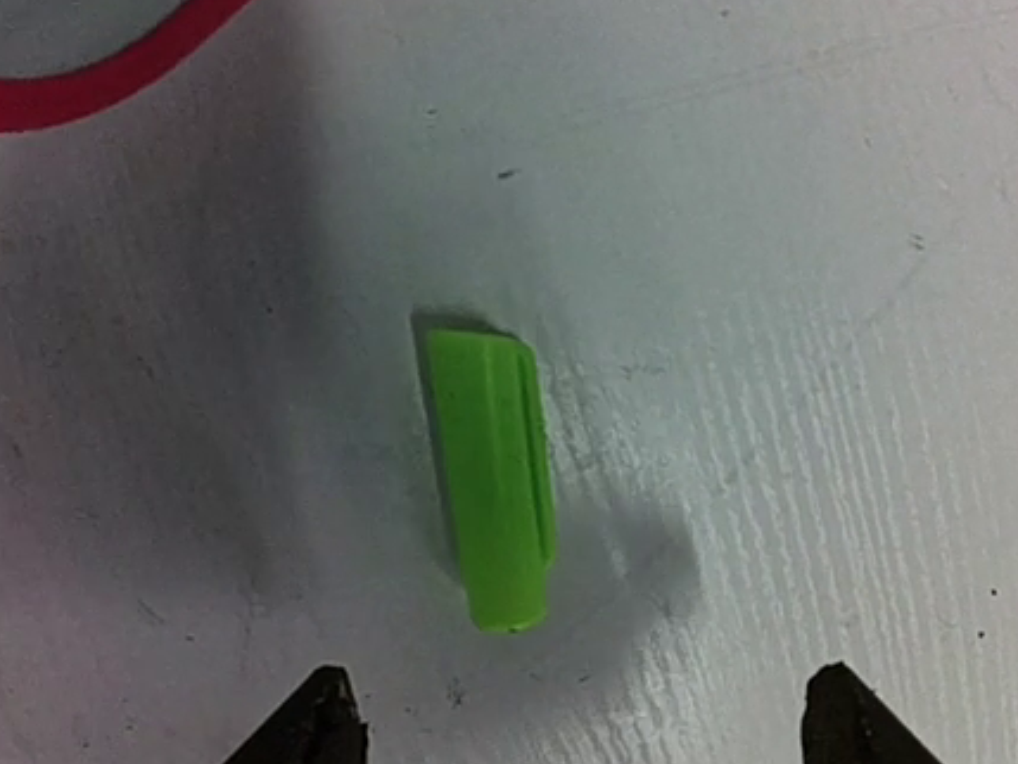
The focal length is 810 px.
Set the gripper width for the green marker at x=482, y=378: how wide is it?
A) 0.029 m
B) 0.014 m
B)
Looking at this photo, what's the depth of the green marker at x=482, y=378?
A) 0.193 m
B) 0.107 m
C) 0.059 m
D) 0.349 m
B)
